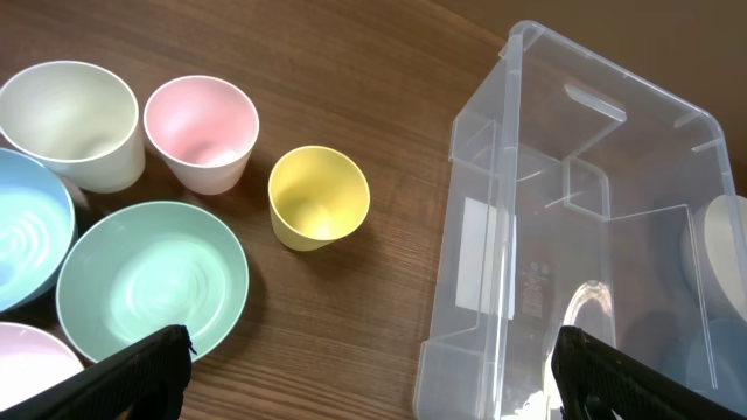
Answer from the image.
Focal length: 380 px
The yellow cup located at column 320, row 196 sits on which side of the fingers, left or right?
left
Could you tell me the side and height adjustment to line the gripper up with the pale pink bowl located at column 40, row 362 in centimeters?
22.8 centimeters to the left and 13.4 centimeters down
Looking at the image, how far left or right of the fingertips is the pink cup located at column 201, row 120 in centimeters?
14.7 centimeters to the left
How far would my fingertips travel in a straight line to get to the light blue bowl located at column 37, row 214 in centimeters?
32.5 centimeters
Need depth of the yellow cup located at column 320, row 196 from the camera. Give it in centimeters.
35.5 centimeters
Would moving the gripper 20 centimeters in its pointing direction leave it still before the pale pink bowl located at column 40, row 362?
no
